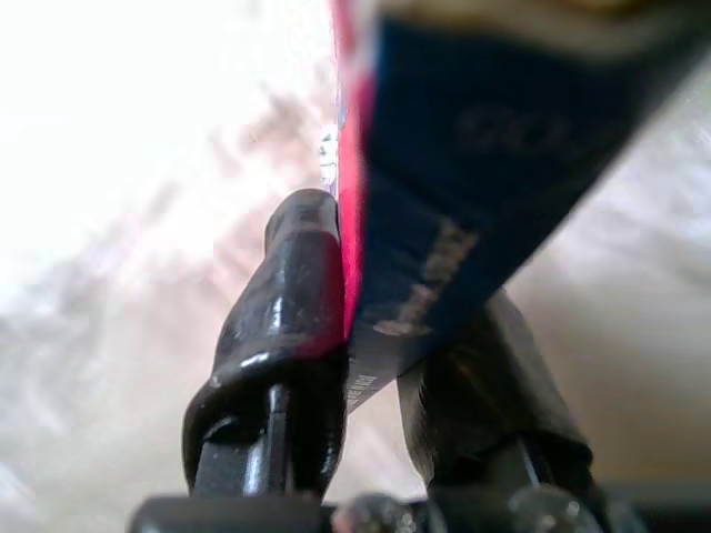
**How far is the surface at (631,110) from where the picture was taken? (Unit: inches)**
1.7 inches

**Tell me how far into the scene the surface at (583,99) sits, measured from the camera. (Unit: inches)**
1.6 inches

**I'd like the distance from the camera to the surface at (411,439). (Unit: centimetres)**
7.4 centimetres

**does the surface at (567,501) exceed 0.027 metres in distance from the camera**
yes

